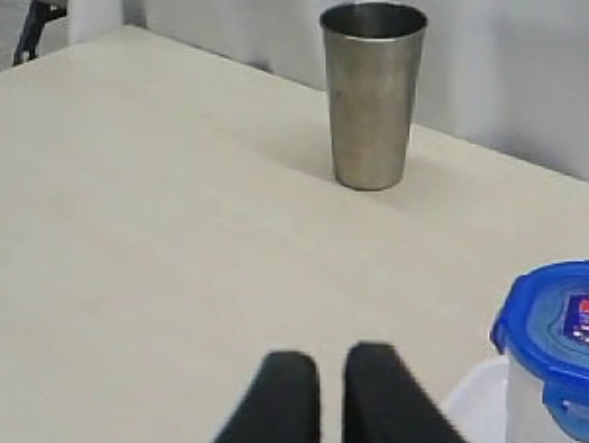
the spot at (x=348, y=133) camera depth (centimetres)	80.7
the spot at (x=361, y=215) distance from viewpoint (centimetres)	79.7
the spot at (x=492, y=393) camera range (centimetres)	61.5
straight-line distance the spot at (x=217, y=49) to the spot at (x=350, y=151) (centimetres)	32.2
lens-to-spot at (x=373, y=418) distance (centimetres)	9.5
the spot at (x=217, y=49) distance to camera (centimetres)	107.7
